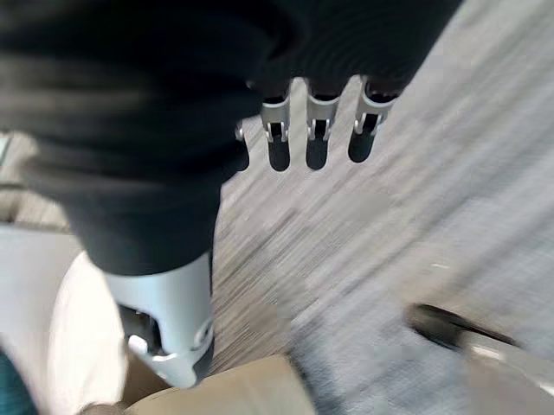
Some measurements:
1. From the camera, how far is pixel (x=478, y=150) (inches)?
21.6 in
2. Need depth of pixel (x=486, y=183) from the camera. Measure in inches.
20.9 in
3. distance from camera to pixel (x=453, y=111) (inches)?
23.3 in
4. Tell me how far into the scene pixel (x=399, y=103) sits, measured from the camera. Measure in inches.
26.3 in
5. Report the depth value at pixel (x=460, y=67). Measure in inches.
23.6 in
